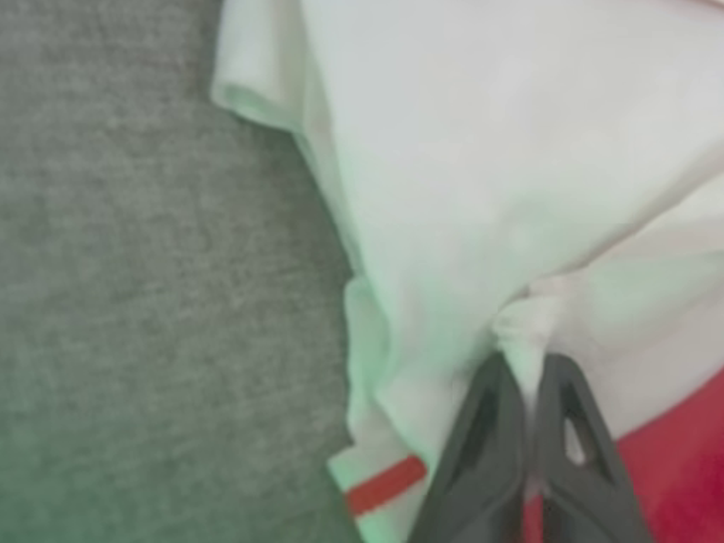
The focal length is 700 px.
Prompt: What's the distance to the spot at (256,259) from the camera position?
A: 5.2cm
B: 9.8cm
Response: B

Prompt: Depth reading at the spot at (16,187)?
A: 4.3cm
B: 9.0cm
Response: B

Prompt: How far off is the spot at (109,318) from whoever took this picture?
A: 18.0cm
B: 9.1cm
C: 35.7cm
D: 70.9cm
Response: B

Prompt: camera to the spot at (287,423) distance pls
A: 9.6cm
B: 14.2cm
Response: A

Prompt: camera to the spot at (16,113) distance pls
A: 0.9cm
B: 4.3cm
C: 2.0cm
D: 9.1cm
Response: D

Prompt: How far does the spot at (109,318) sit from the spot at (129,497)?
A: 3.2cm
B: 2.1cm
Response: B

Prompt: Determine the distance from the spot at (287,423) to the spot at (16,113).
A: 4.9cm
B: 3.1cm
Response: A

